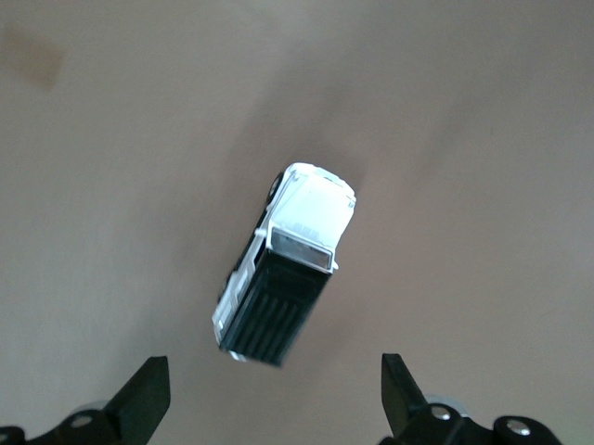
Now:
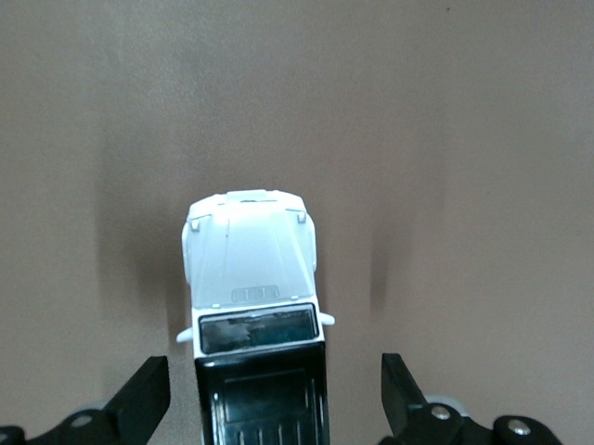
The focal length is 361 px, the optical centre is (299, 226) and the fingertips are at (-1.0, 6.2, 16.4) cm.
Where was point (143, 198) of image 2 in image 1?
[265, 144]
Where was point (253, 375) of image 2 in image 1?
[289, 270]
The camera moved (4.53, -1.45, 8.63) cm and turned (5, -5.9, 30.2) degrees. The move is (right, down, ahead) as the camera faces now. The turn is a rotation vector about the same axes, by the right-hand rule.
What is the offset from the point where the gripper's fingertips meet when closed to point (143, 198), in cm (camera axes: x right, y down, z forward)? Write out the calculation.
In image 1: (265, 144)
Lens distortion: small
Without the rotation = (265, 144) rotated by (-5, 5.9, -30.2) degrees = (273, 194)
Disparity in x = 273 - 143 = 130 px
Pixels from centre = 273 - 299 = -26 px
Depth = (focal length · move right - pixels from centre · move ahead) / disparity = (361 · 4.53 - (-26) · 8.63) / 130 = (1635.33 - (-224.38)) / 130 = 1859.71 / 130 = 14.3 cm
Right of the camera = (x - centre x) · depth / focal length = (143 - 299) · 14.3 / 361 = -6.2 cm
Down from the camera = (y - centre y) · depth / focal length = (198 - 226) · 14.3 / 361 = -1.1 cm
Offset = (right, down, depth) - fingertips = (-6.2, -1.1, 14.3) - (-1.0, 6.2, 16.4) = (-5.2, -7.3, -2.1) cm
Would closing now pinch that exact spot? no
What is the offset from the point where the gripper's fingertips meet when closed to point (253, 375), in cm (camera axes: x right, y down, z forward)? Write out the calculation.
In image 1: (289, 270)
Lens distortion: small
Without the rotation = (289, 270) rotated by (-5, 5.9, -30.2) degrees = (357, 291)
Disparity in x = 357 - 253 = 104 px
Pixels from centre = 357 - 299 = 58 px
Depth = (focal length · move right - pixels from centre · move ahead) / disparity = (361 · 4.53 - 58 · 8.63) / 104 = (1635.33 - 500.54) / 104 = 1134.79 / 104 = 10.9 cm
Right of the camera = (x - centre x) · depth / focal length = (253 - 299) · 10.9 / 361 = -1.4 cm
Down from the camera = (y - centre y) · depth / focal length = (375 - 226) · 10.9 / 361 = 4.5 cm
Offset = (right, down, depth) - fingertips = (-1.4, 4.5, 10.9) - (-1.0, 6.2, 16.4) = (-0.4, -1.7, -5.5) cm
Would closing now pinch that exact spot? no
